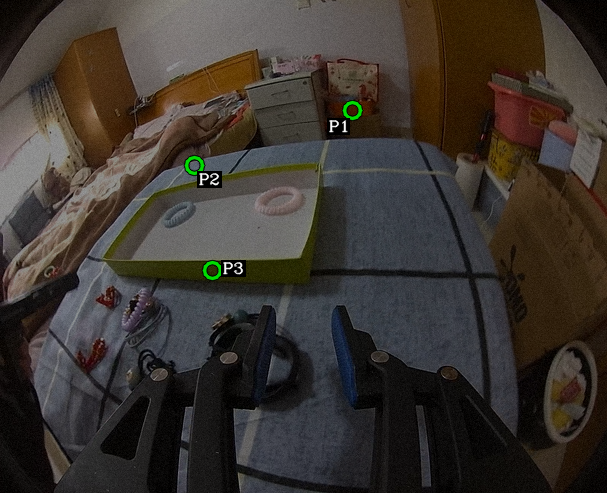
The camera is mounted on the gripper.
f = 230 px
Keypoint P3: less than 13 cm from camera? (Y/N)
N.
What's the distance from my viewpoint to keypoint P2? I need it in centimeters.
43.7
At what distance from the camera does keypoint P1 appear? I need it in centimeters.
128.4
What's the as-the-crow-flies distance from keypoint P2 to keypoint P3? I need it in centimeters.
35.4
